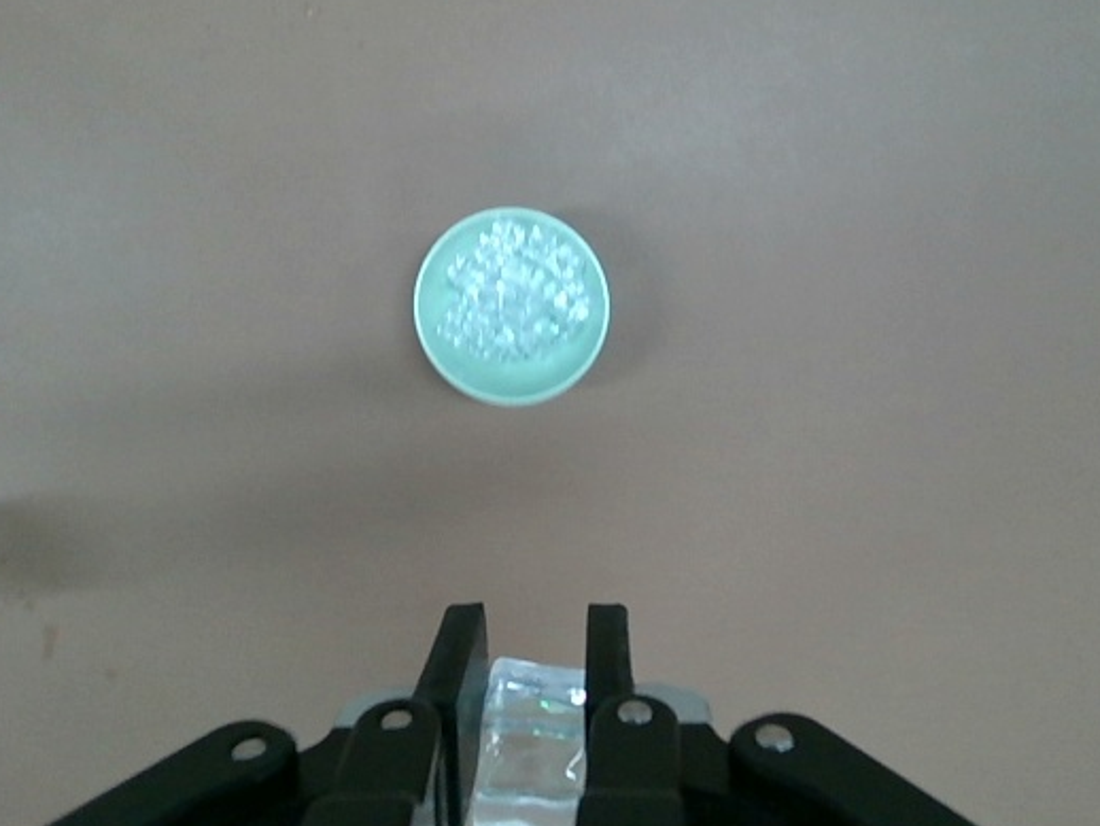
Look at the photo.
The green bowl near (506, 383) width in inches? Tell me briefly.
=> 5.3 inches or so.
How far away does the green bowl near (506, 383) sit from the point where this was shot in inches? Tell me briefly.
=> 23.4 inches from the camera.
